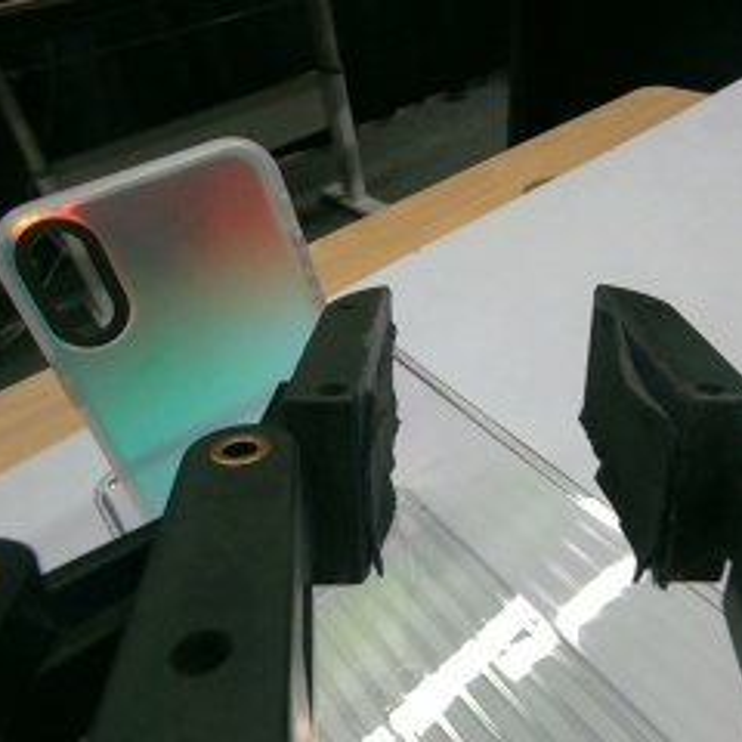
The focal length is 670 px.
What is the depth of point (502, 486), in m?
0.266
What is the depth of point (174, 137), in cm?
159.2
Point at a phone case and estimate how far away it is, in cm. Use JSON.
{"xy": [156, 264], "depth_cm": 17.2}
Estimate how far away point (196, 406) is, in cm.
19.0
